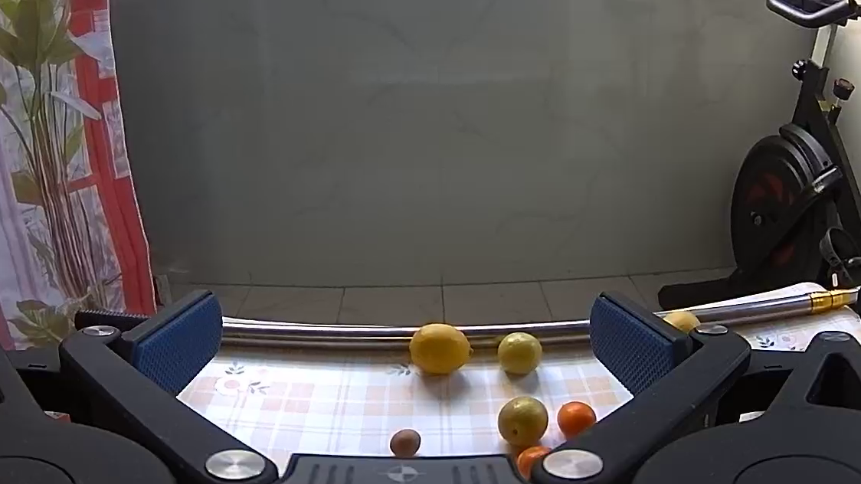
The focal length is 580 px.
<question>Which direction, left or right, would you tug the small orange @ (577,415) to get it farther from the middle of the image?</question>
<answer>Right.</answer>
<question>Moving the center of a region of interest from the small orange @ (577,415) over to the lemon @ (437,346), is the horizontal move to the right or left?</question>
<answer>Left.</answer>
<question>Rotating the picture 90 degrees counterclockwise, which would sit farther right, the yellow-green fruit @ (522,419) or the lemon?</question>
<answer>The yellow-green fruit.</answer>
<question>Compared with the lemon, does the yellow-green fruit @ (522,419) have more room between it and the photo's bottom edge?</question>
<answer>No.</answer>
